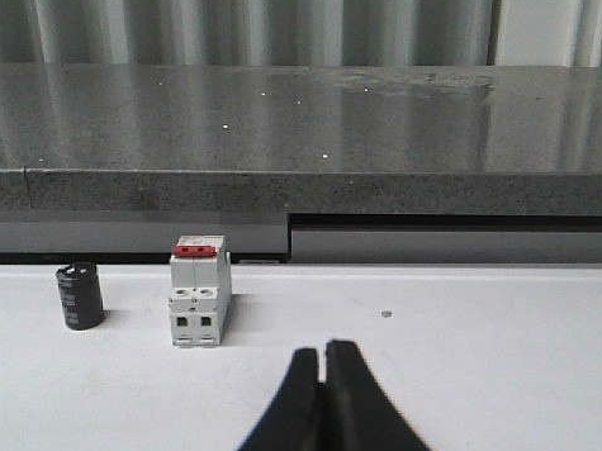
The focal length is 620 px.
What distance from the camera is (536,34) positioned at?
1.02 meters

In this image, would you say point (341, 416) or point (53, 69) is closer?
point (341, 416)

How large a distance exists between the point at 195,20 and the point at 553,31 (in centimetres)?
59.6

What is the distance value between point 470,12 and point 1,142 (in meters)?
0.74

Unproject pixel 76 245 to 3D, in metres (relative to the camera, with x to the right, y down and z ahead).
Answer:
(-0.208, 0.018, 0.589)

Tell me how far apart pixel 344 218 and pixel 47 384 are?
28.9cm

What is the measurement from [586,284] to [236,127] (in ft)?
1.28

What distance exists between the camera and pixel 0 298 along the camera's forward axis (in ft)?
1.81

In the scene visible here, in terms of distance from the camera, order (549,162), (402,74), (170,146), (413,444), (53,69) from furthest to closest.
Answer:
1. (53,69)
2. (402,74)
3. (170,146)
4. (549,162)
5. (413,444)

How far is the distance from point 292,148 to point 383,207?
0.386 ft

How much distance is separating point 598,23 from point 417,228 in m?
0.65

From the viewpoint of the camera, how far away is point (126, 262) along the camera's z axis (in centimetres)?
60.6

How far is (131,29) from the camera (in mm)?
1073

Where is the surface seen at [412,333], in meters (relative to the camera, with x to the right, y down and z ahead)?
(0.087, 0.085, 0.485)

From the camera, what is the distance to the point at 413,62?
42.08 inches

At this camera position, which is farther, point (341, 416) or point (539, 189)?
point (539, 189)

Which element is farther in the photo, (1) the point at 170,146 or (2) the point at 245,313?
(1) the point at 170,146

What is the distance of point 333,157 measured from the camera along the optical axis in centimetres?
58.7

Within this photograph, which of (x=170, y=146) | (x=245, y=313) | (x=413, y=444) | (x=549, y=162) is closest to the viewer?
(x=413, y=444)

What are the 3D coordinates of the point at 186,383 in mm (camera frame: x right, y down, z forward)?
(-79, 110, 438)

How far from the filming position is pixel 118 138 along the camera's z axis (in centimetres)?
65.7

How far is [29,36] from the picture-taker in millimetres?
1109

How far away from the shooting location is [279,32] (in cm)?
108.1
